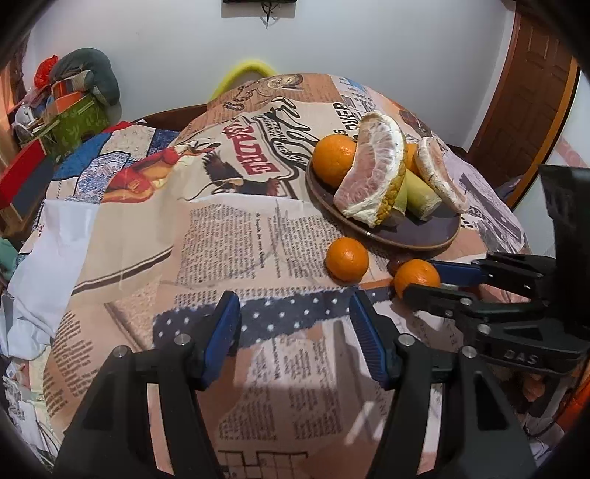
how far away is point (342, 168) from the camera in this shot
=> 211 millimeters.
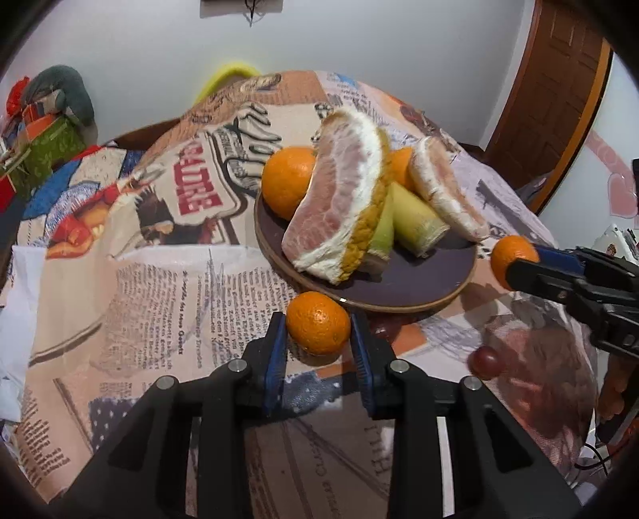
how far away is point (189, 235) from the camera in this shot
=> 164 millimeters.
